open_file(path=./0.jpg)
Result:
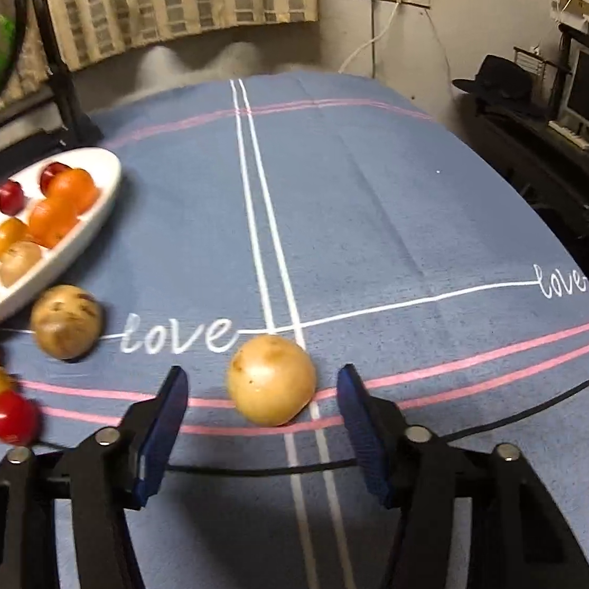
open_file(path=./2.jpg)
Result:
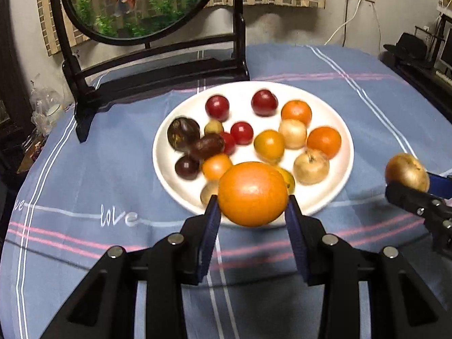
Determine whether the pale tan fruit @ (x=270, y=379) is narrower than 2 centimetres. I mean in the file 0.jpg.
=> No
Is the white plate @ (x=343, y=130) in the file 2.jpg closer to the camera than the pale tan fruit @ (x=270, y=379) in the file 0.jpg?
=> No
